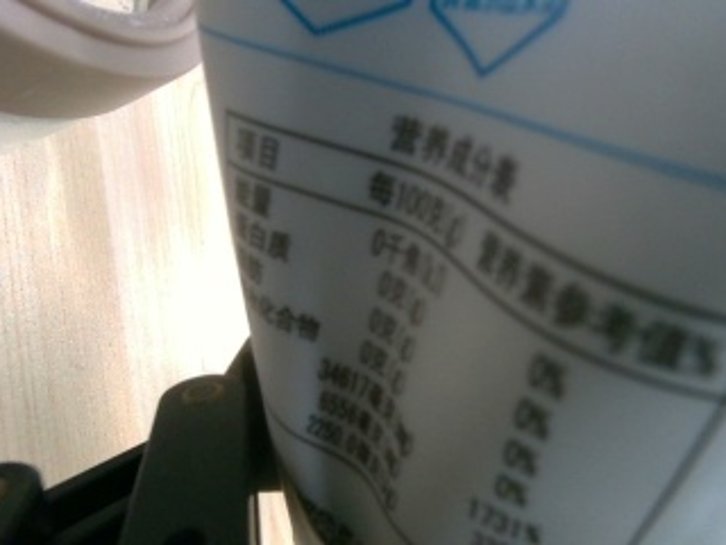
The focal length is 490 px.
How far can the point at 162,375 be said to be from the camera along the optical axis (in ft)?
0.582

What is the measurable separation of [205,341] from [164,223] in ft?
0.161

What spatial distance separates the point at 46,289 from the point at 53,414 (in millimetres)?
36

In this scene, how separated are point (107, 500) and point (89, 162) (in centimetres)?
13.6

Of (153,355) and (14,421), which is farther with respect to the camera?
(153,355)

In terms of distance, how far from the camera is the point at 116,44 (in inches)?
2.52

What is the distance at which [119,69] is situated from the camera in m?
0.065

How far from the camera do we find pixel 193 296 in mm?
203

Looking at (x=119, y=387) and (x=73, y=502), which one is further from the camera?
(x=119, y=387)

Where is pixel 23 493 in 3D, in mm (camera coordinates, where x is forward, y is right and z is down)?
(63, -42, 27)

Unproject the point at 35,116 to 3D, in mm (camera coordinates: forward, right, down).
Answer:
(68, -44, -21)

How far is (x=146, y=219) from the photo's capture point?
0.191 metres

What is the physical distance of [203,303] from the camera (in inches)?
8.11

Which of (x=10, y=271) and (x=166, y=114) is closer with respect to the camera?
(x=10, y=271)

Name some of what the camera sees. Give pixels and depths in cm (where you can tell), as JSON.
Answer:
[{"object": "pouch", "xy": [547, 262]}, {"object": "pitcher", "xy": [39, 57], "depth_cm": 5.8}]

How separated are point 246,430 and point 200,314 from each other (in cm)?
13.7

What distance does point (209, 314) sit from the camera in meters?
0.208

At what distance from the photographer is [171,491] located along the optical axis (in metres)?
0.062
